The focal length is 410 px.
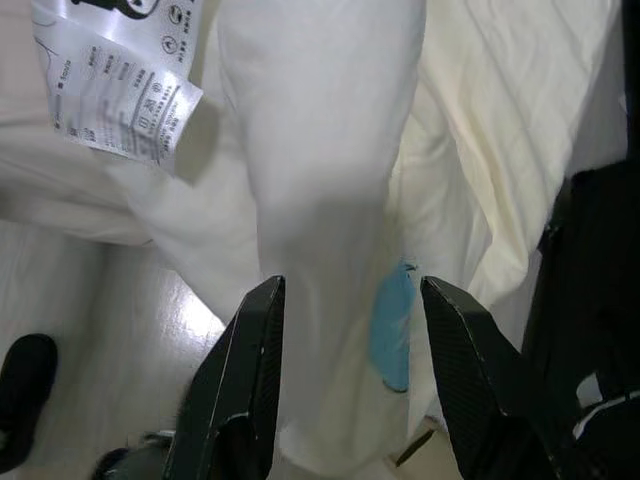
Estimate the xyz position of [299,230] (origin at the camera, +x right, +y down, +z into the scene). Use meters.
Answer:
(-0.008, -0.001, 0.157)

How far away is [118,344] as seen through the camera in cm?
62.5

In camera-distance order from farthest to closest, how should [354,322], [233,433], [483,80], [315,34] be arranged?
[483,80] → [354,322] → [315,34] → [233,433]

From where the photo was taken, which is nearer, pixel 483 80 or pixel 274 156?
pixel 274 156

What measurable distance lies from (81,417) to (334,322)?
2.007 ft

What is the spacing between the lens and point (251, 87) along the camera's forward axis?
15.4 centimetres

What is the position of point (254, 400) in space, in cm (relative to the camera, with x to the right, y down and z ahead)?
(-1.1, 2.8, 6.8)

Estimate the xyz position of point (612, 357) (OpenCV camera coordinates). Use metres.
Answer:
(0.396, 0.167, 0.543)

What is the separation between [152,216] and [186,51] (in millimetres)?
100

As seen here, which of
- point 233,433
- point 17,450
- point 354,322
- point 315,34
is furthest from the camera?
point 17,450

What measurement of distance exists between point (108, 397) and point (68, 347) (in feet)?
0.322

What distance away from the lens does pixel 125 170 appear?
21.4 centimetres

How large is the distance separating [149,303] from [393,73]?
0.595 m

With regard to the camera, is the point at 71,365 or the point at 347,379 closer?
the point at 347,379

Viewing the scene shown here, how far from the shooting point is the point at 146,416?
0.614 m

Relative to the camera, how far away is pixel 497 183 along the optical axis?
0.843 ft

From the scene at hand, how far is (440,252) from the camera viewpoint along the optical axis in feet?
0.683

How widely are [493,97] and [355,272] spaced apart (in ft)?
0.550

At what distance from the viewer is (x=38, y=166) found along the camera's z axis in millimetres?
290

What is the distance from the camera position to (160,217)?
236mm

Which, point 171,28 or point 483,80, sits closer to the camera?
point 171,28

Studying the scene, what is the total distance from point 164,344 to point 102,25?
0.551 m

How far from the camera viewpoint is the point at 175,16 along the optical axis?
0.568 feet
